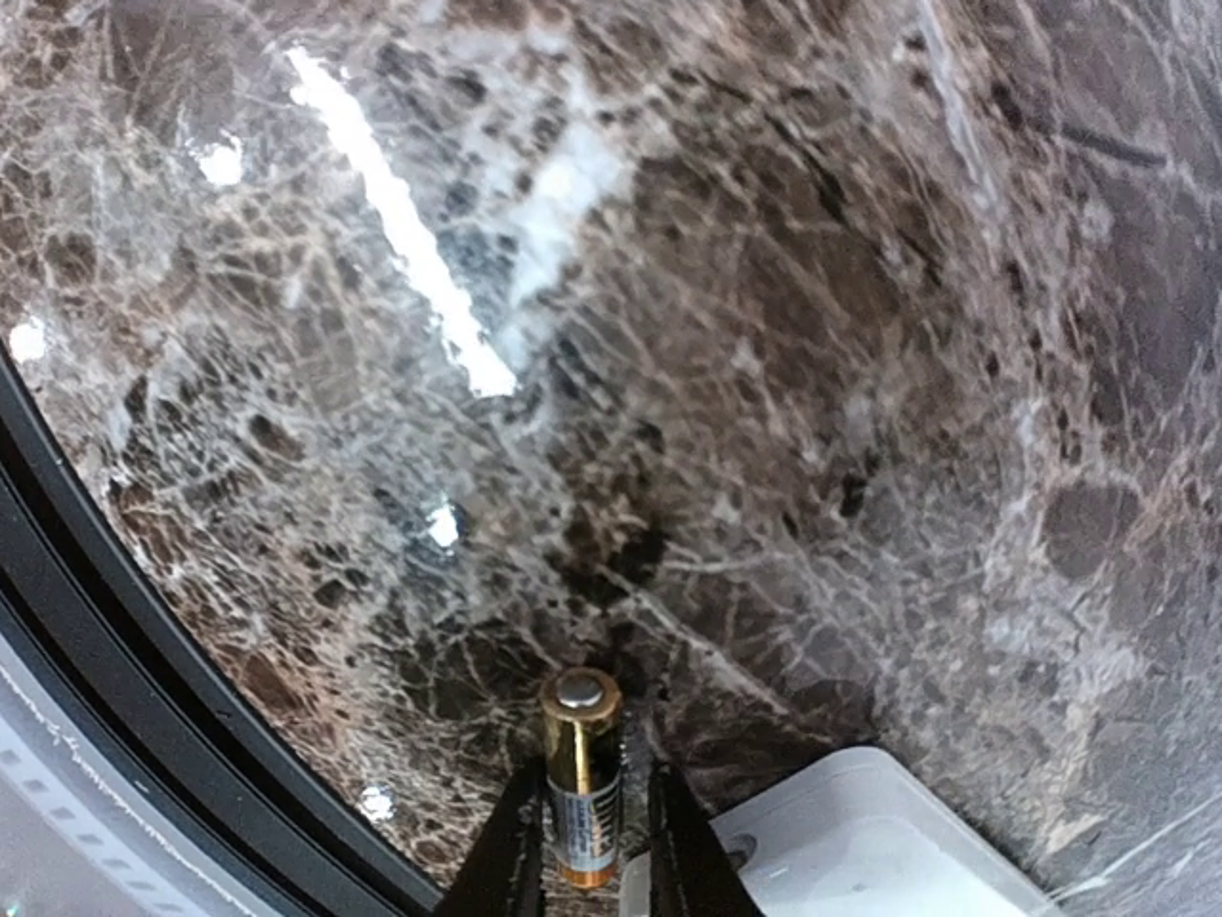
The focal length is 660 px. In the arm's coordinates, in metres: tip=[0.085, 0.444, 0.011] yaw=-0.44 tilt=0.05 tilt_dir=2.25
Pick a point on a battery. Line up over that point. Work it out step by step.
Battery: at (583, 702)
Going straight down, the gripper lands at: (595, 792)
Error right in the picture: about -0.001 m
Error up in the picture: about 0.025 m
Picture right, in the arm's axes = (cos(yaw), sin(yaw)) = (cos(-0.44), sin(-0.44)) = (0.905, -0.426)
Picture up, in the arm's axes = (-sin(yaw), cos(yaw)) = (0.426, 0.905)
Move = error right * picture right + error up * picture up = -0.001 * (0.905, -0.426) + 0.025 * (0.426, 0.905) = (0.010, 0.023) m
Goal = tip + move = (0.085, 0.444) + (0.010, 0.023) = (0.095, 0.467) m
Length of the move = sqrt(0.010^2 + 0.023^2) = 0.025 m
Lined up before moving (within 0.02 m)? 0.025 >= 0.02, so no
